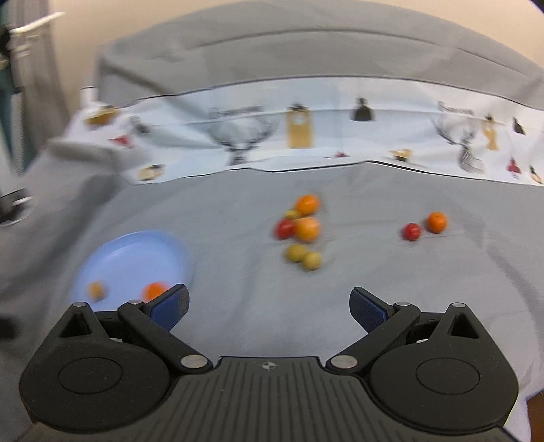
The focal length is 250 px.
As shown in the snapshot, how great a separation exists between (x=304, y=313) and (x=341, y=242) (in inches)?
5.29

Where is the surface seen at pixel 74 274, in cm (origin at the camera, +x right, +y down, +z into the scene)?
(-34.1, 8.1, 34.0)

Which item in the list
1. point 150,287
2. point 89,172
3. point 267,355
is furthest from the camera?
point 89,172

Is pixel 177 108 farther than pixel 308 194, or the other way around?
pixel 177 108

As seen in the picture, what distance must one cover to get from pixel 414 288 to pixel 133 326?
33.4 centimetres

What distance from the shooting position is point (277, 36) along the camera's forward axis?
0.484m

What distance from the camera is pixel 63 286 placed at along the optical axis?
1.051ft

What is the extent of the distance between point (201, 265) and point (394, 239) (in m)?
0.299

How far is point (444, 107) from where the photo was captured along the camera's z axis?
0.508 meters

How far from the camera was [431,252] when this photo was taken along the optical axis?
0.339 m

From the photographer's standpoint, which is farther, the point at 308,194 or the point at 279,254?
the point at 308,194

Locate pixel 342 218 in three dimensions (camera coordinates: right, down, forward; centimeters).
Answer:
(12.0, -1.6, 41.3)

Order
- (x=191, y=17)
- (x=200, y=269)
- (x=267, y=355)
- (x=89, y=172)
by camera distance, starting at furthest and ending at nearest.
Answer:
(x=191, y=17) > (x=89, y=172) > (x=200, y=269) > (x=267, y=355)

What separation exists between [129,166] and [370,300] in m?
0.617

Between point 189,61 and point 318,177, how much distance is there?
435mm

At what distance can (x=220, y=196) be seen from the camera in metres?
0.484

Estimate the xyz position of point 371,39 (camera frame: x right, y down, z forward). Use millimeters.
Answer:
(248, -465, 464)

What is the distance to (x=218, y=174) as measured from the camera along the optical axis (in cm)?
53.4

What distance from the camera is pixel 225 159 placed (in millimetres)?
613

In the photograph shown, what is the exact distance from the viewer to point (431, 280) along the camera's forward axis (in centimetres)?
30.2

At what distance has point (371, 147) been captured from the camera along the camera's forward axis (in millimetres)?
573

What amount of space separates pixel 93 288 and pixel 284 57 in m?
0.612
